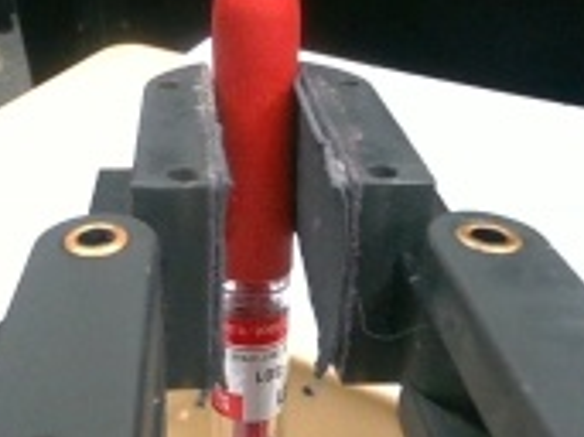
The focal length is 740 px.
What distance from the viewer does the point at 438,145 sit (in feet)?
1.425

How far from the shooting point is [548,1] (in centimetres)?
96.2

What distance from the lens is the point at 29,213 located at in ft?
1.221

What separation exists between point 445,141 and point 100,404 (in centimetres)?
39.9

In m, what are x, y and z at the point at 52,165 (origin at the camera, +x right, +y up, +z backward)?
(-0.140, 0.031, -0.419)

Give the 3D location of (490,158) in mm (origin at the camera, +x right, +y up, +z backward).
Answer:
(108, 34, -422)

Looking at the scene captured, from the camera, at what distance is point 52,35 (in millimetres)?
1363

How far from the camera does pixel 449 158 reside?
421 millimetres

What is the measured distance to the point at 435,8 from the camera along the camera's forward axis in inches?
40.97

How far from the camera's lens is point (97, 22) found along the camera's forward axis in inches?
51.05

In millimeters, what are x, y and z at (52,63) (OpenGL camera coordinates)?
(-470, 305, -1400)

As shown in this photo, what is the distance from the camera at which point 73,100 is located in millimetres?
504

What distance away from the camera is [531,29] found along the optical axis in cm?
98.9

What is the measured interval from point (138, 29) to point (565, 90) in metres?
0.751
